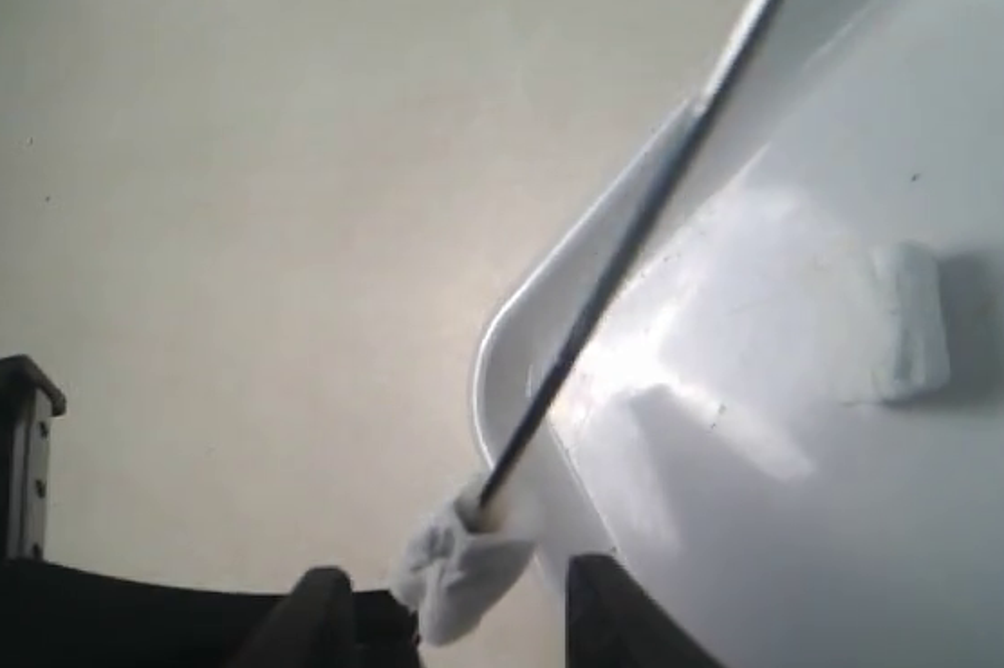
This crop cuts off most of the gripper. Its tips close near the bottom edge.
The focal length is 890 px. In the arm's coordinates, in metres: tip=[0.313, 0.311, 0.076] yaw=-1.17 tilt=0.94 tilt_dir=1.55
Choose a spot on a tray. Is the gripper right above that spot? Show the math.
Tray: pixel (817, 537)
Spot straight below the gripper: (812, 558)
Error right in the picture ≈ 0.001 m
Error up in the picture ≈ 0.005 m
Picture right, in the arm's axes = (cos(yaw), sin(yaw)) = (cos(-1.17), sin(-1.17)) = (0.390, -0.921)
Picture up, in the arm's axes = (-sin(yaw), cos(yaw)) = (0.921, 0.390)
Move = error right × picture right + error up × picture up = 0.001 × (0.390, -0.921) + 0.005 × (0.921, 0.390) = (0.005, 0.001) m
Target = tip + move = (0.313, 0.311) + (0.005, 0.001) = (0.318, 0.312) m
Distance to move = √(0.005² + 0.001²) = 0.005 m
Lined up (within 0.02 m)? 0.005 < 0.02, so yes
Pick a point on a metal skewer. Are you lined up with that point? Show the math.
Metal skewer: pixel (613, 269)
Spot straight below the gripper: (812, 558)
Error right in the picture ≈ -0.053 m
Error up in the picture ≈ 0.062 m
Picture right, in the arm's axes = (cos(yaw), sin(yaw)) = (cos(-1.17), sin(-1.17)) = (0.390, -0.921)
Picture up, in the arm's axes = (-sin(yaw), cos(yaw)) = (0.921, 0.390)
Move = error right × picture right + error up × picture up = -0.053 × (0.390, -0.921) + 0.062 × (0.921, 0.390) = (0.036, 0.073) m
Target = tip + move = (0.313, 0.311) + (0.036, 0.073) = (0.349, 0.384) m
Distance to move = √(0.036² + 0.073²) = 0.081 m
Lined up (within 0.02 m)? 0.081 ≥ 0.02, so no
